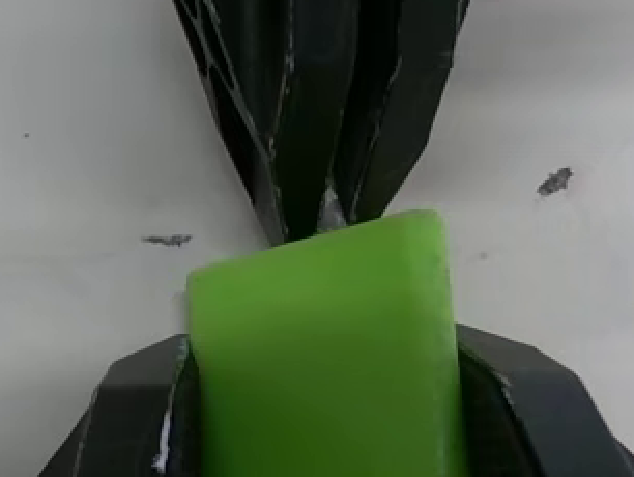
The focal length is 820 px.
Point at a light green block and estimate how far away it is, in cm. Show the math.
Position in the image: (326, 355)
Endpoints: (199, 375), (457, 350)
Apparent size = sqrt((457 - 199)^2 + (375 - 350)^2) = 259 px
True size ≈ 2.7 cm
Depth = focal length * true size / apparent size = 820 * 2.7 / 259 = 8.5 cm
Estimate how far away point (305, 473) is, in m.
0.08
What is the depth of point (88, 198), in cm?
10.4
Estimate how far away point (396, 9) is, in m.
0.08
